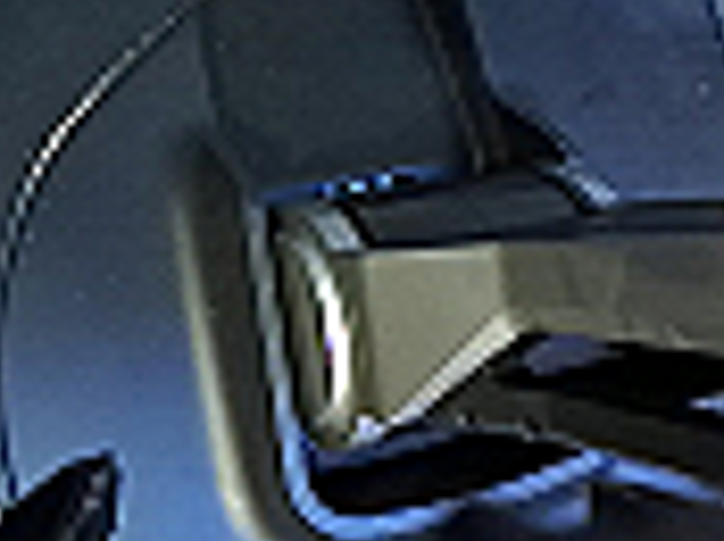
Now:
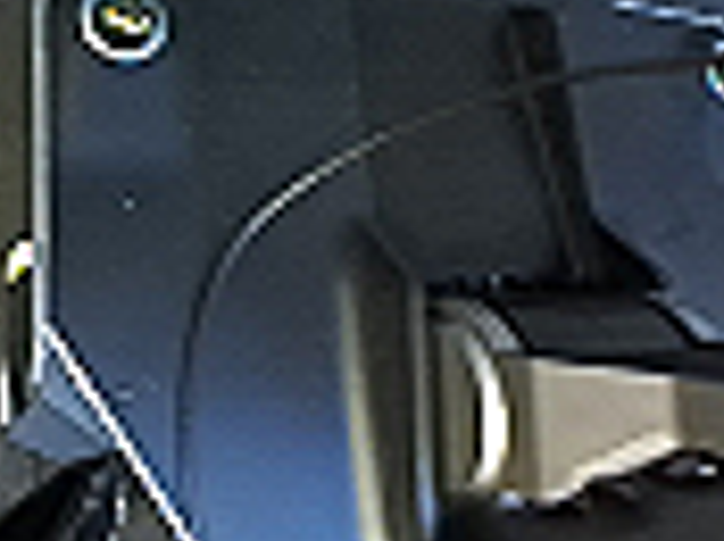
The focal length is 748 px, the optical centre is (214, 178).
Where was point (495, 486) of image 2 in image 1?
[351, 411]
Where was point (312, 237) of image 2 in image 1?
[136, 157]
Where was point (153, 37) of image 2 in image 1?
out of view
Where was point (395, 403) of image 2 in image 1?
[243, 335]
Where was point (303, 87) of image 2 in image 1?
out of view
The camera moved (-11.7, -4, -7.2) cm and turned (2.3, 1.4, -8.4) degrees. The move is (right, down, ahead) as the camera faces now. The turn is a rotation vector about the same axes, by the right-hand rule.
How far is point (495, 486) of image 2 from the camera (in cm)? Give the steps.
Match in image 1: (351, 411)
Lens distortion: small
Without the rotation = (351, 411) rotated by (-2.3, -1.4, 8.4) degrees = (296, 460)
Disparity in x = 296 - 495 = -199 px
Pixels from centre = 296 - 214 = 82 px
Depth = (focal length * move right - pixels from centre * move ahead) / disparity = (748 * (-11.7) - 82 * (-7.2)) / (-199) = (-8751.6 - (-590.4)) / (-199) = -8161.2 / (-199) = 41.0 cm
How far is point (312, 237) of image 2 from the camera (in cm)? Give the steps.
Match in image 1: (136, 157)
Lens distortion: small
Without the rotation = (136, 157) rotated by (-2.3, -1.4, 8.4) degrees = (119, 174)
Disparity in x = 119 - 312 = -193 px
Pixels from centre = 119 - 214 = -95 px
Depth = (focal length * move right - pixels from centre * move ahead) / disparity = (748 * (-11.7) - (-95) * (-7.2)) / (-193) = (-8751.6 - 684) / (-193) = -9435.6 / (-193) = 48.9 cm
